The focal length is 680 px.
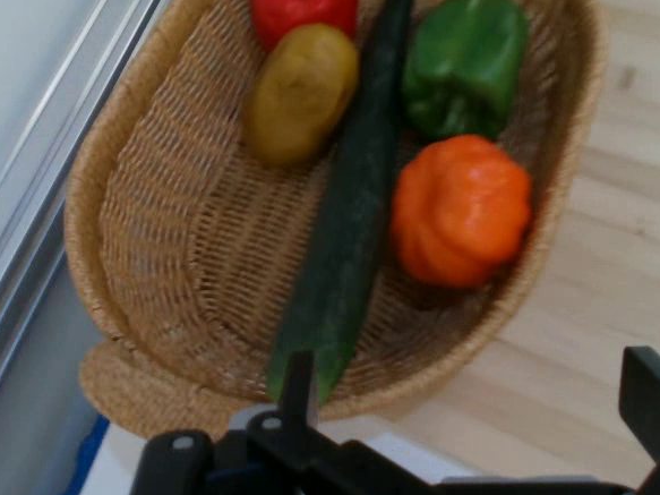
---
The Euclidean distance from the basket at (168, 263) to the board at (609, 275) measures 26.3 cm.
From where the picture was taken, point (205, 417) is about 29.4 cm away.
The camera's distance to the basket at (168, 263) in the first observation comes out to 42.8 cm.
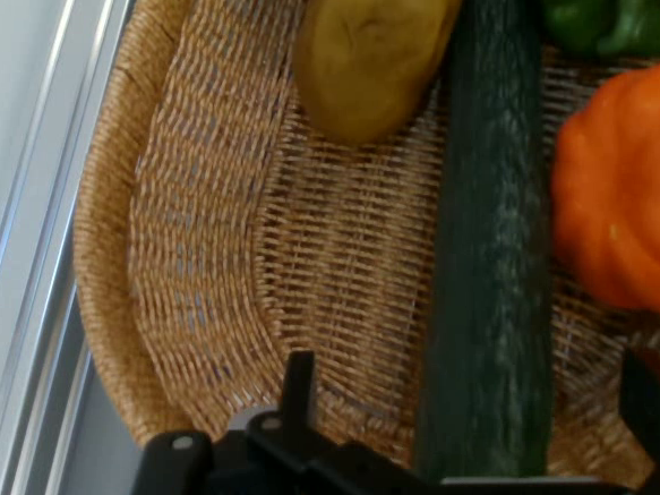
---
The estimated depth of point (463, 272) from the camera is 22.4 cm.
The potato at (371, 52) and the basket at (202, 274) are 12.3 cm apart.
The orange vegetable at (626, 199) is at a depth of 21.7 cm.
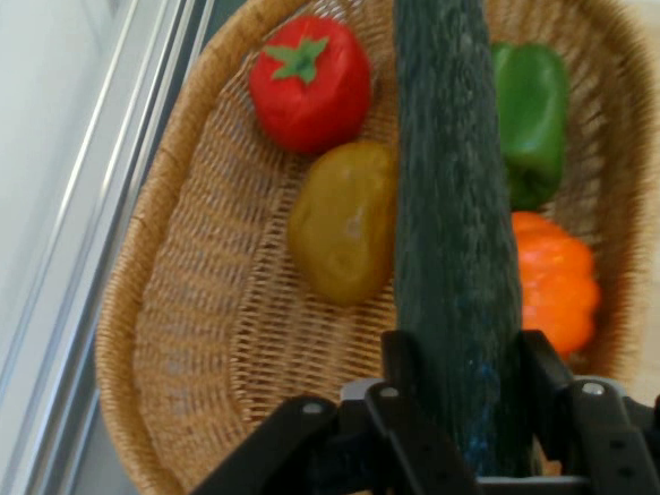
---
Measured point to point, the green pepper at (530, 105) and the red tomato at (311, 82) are 12.5 cm apart.
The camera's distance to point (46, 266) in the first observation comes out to 49.1 cm.
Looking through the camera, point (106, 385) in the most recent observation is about 34.5 cm away.
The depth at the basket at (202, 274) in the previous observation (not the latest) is 30.9 cm.
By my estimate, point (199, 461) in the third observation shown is 36.6 cm from the camera.
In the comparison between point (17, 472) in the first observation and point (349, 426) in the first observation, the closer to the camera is point (349, 426) in the first observation.
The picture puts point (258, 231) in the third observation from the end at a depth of 43.5 cm.
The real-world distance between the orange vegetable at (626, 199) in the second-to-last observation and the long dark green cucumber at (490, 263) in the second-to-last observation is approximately 4.6 cm.
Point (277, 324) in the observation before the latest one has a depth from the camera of 30.6 cm.
